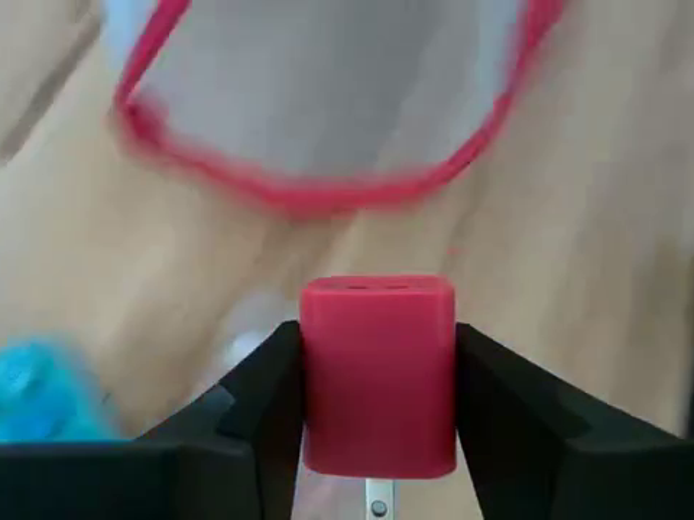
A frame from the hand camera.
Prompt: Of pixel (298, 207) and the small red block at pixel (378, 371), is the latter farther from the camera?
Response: nope

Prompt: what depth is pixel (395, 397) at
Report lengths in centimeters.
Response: 8.8 centimeters

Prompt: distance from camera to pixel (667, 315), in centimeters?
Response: 25.8 centimeters

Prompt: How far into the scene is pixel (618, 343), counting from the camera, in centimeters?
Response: 25.0 centimeters

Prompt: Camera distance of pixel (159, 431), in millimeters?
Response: 60 millimeters

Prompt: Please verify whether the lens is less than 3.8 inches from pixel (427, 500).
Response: nope

